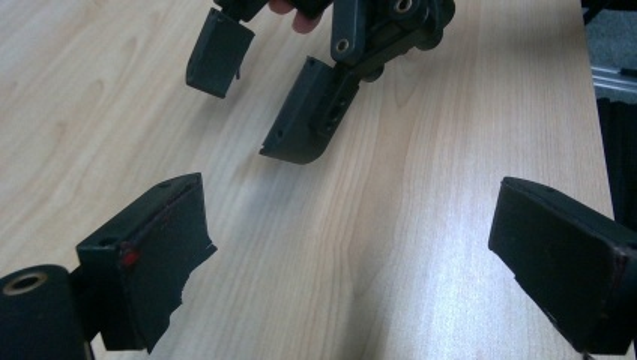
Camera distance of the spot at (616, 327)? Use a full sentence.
The distance between the lens and the spot at (616, 327) is 6.3 cm.

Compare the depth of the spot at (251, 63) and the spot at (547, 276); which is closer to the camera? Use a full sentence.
Comparing the spot at (251, 63) with the spot at (547, 276), the nearer to the camera is the spot at (547, 276).

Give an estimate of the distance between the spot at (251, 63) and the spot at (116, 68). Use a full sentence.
The spot at (251, 63) and the spot at (116, 68) sit about 10.7 cm from each other.

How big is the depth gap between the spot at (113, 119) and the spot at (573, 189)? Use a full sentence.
With the spot at (573, 189) set to zero depth, the spot at (113, 119) sits at 3.9 cm.

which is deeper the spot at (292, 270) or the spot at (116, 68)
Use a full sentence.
From the camera's viewpoint, the farther of the spot at (292, 270) and the spot at (116, 68) is the spot at (116, 68).

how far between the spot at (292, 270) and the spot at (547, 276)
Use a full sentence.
Between the spot at (292, 270) and the spot at (547, 276), the distance is 11.9 cm.

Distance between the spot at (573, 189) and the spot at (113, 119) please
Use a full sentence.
A straight line from the spot at (573, 189) to the spot at (113, 119) would be 29.8 cm long.

